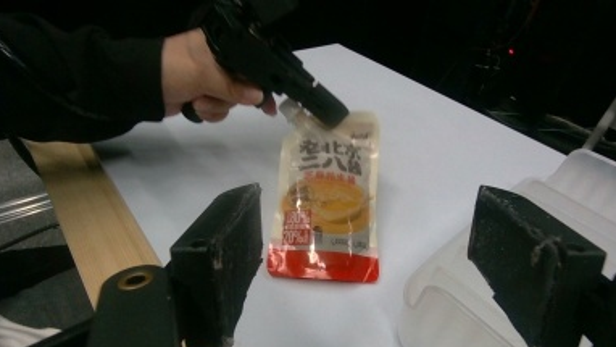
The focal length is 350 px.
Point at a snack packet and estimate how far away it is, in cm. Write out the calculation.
Location: (323, 238)
Edge pixels: (322, 278), (332, 129)
Apparent span = √((332 - 322)² + (278 - 129)²) = 149 px
Actual span ≈ 13.5 cm
Depth = focal length · actual span / apparent span = 350 · 13.5 / 149 = 31.7 cm
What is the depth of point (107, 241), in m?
0.316
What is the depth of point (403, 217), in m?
0.351
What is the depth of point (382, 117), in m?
0.510
